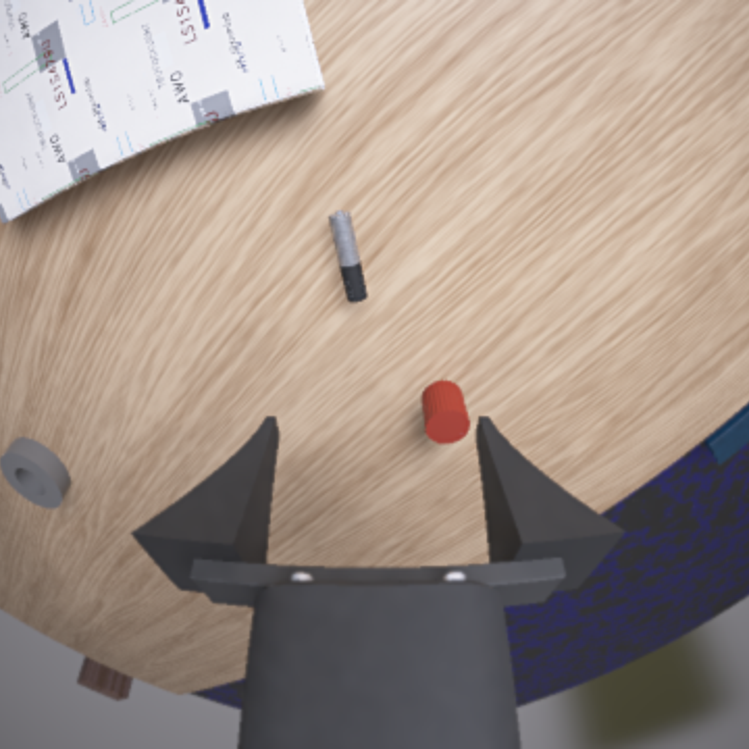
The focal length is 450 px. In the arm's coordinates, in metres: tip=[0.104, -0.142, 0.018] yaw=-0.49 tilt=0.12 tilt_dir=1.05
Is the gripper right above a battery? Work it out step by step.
Battery: at (348, 254)
Where the gripper would land: (376, 297)
Gap right in the picture ≈ -0.013 m
Gap up in the picture ≈ 0.027 m
Picture right, in the arm's axes = (cos(yaw), sin(yaw)) = (cos(-0.49), sin(-0.49)) = (0.882, -0.471)
Picture up, in the arm's axes = (-sin(yaw), cos(yaw)) = (0.471, 0.882)
Move = gap right * picture right + gap up * picture up = -0.013 * (0.882, -0.471) + 0.027 * (0.471, 0.882) = (0.001, 0.030) m
Target = tip + move = (0.104, -0.142) + (0.001, 0.030) = (0.105, -0.112) m
Length of the move = sqrt(0.001^2 + 0.030^2) = 0.030 m
Lined up (within 0.02 m)? 0.030 >= 0.02, so no
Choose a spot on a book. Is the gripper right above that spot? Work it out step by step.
Book: at (115, 80)
Where the gripper would land: (376, 297)
Gap right in the picture ≈ -0.113 m
Gap up in the picture ≈ 0.121 m
Picture right, in the arm's axes = (cos(yaw), sin(yaw)) = (cos(-0.49), sin(-0.49)) = (0.882, -0.471)
Picture up, in the arm's axes = (-sin(yaw), cos(yaw)) = (0.471, 0.882)
Move = gap right * picture right + gap up * picture up = -0.113 * (0.882, -0.471) + 0.121 * (0.471, 0.882) = (-0.043, 0.160) m
Target = tip + move = (0.104, -0.142) + (-0.043, 0.160) = (0.061, 0.018) m
Length of the move = sqrt((-0.043)^2 + 0.160^2) = 0.166 m
Lined up (within 0.02 m)? 0.166 >= 0.02, so no
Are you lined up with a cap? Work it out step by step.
Cap: at (444, 412)
Where the gripper would land: (376, 297)
Gap right in the picture ≈ 0.035 m
Gap up in the picture ≈ -0.053 m
Picture right, in the arm's axes = (cos(yaw), sin(yaw)) = (cos(-0.49), sin(-0.49)) = (0.882, -0.471)
Picture up, in the arm's axes = (-sin(yaw), cos(yaw)) = (0.471, 0.882)
Move = gap right * picture right + gap up * picture up = 0.035 * (0.882, -0.471) + (-0.053) * (0.471, 0.882) = (0.006, -0.063) m
Target = tip + move = (0.104, -0.142) + (0.006, -0.063) = (0.110, -0.205) m
Length of the move = sqrt(0.006^2 + (-0.063)^2) = 0.063 m
Lined up (within 0.02 m)? 0.063 >= 0.02, so no
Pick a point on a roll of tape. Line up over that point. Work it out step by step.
Roll of tape: at (38, 462)
Where the gripper would land: (376, 297)
Gap right in the picture ≈ -0.264 m
Gap up in the picture ≈ -0.116 m
Picture right, in the arm's axes = (cos(yaw), sin(yaw)) = (cos(-0.49), sin(-0.49)) = (0.882, -0.471)
Picture up, in the arm's axes = (-sin(yaw), cos(yaw)) = (0.471, 0.882)
Move = gap right * picture right + gap up * picture up = -0.264 * (0.882, -0.471) + (-0.116) * (0.471, 0.882) = (-0.287, 0.022) m
Target = tip + move = (0.104, -0.142) + (-0.287, 0.022) = (-0.183, -0.120) m
Length of the move = sqrt((-0.287)^2 + 0.022^2) = 0.288 m
Lined up already (within 0.02 m)? 0.288 >= 0.02, so no
